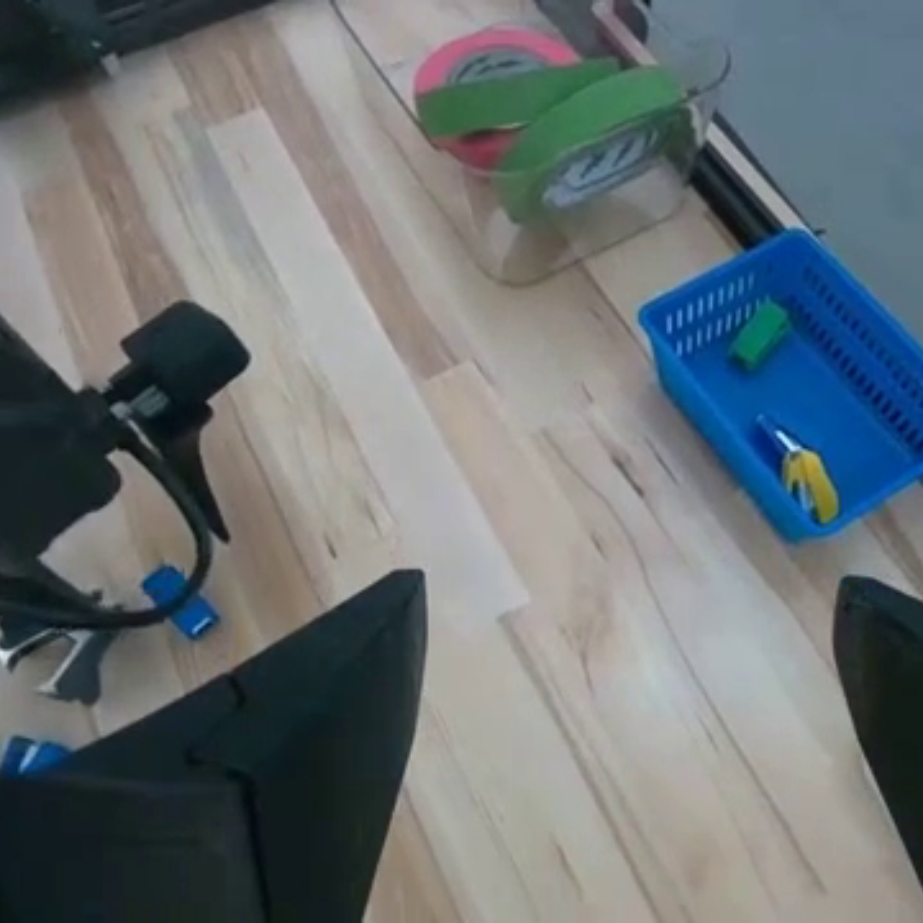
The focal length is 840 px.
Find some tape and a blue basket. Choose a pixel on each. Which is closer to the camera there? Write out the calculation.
Tape: pixel (601, 137), depth ≈ 43.2 cm
Blue basket: pixel (847, 383), depth ≈ 47.7 cm
Compare the depths: 43.2 < 47.7
Answer: tape
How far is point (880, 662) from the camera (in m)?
0.093
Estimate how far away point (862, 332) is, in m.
0.455
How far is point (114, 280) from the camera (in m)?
0.531
